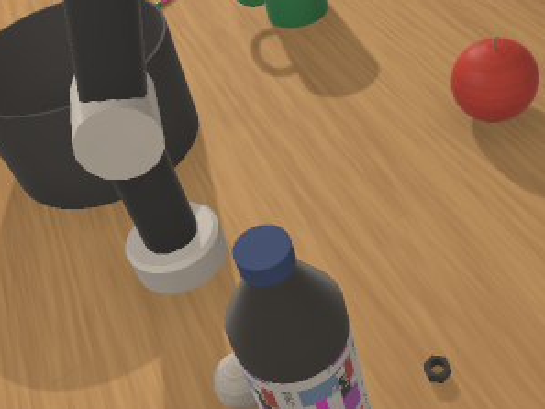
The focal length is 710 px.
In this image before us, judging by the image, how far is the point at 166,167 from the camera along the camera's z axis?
532 millimetres

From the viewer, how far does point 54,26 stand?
762mm

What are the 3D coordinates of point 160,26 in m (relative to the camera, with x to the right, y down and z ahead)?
(-0.111, -0.177, 0.720)

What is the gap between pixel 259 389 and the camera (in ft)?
1.31

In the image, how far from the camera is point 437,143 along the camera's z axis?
25.49 inches

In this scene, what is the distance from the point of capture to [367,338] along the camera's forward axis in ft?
1.70

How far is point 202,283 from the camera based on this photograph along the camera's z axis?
585 millimetres

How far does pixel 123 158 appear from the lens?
19.38 inches

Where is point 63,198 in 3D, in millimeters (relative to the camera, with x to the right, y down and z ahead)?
(-196, -5, 685)

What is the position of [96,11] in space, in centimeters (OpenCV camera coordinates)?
(-10.4, -11.4, 43.1)

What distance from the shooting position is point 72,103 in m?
0.50

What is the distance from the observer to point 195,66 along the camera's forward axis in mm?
826
